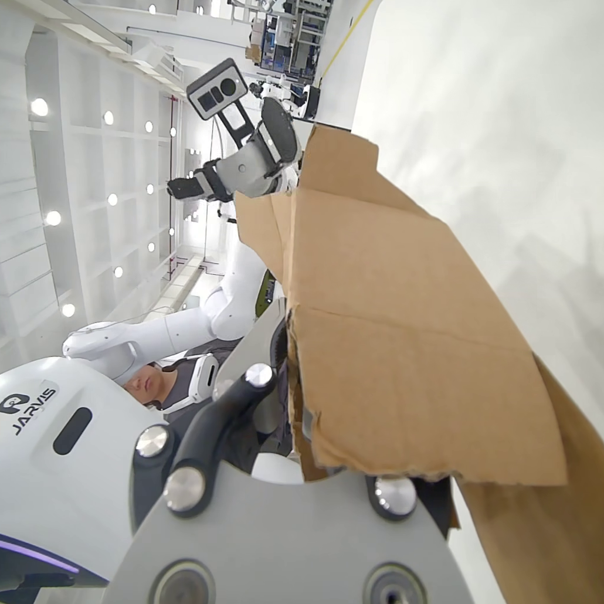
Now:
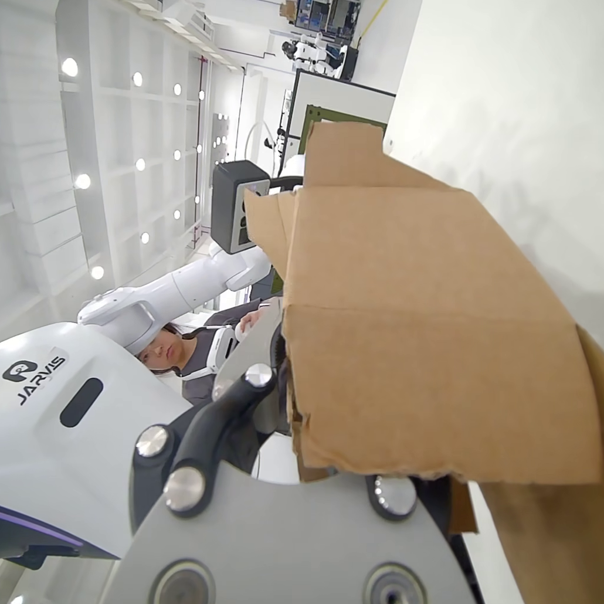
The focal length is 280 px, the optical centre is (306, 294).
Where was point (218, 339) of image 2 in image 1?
[199, 367]
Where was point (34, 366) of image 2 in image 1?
[26, 398]
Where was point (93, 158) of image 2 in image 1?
[64, 194]
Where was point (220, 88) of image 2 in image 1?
[191, 125]
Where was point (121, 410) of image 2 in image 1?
[110, 437]
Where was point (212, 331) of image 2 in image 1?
[193, 360]
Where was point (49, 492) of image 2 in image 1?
[45, 518]
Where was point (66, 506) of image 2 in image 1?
[62, 531]
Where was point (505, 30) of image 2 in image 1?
[426, 92]
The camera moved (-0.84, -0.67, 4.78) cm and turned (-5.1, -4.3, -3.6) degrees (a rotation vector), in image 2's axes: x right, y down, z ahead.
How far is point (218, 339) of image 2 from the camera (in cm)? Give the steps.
Same point in image 1: (199, 367)
Lens distortion: small
Corrected for the turn = (199, 367) rotated by (5.1, 4.3, 3.6) degrees = (221, 334)
Disparity in y = 334 - 339 = -5 px, too small to triangulate
Depth by eye ≈ 93.9 cm
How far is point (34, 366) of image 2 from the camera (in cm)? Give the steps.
Same point in image 1: (26, 398)
Lens distortion: too large to triangulate
Depth by eye ≈ 32.0 cm
